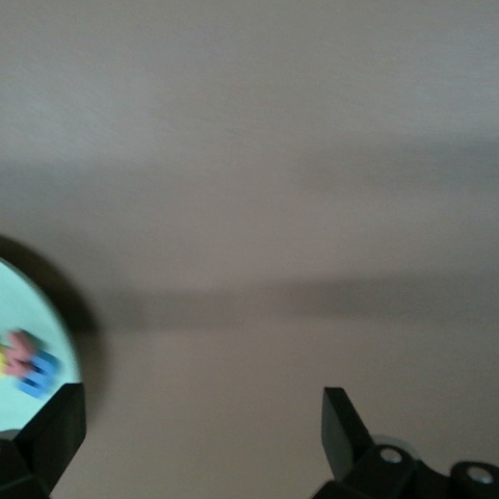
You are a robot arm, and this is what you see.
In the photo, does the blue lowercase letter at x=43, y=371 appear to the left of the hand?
Yep.
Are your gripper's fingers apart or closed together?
Apart
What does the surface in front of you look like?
Plain, smooth, greyish-beige
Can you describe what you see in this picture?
A pale turquoise round dish holding small colourful letter-like pieces is partly in view at the left, with two black gripper fingers at the bottom over a mostly bare greyish surface.
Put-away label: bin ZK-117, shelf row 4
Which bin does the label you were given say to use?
The label says to use bin ZK-117.
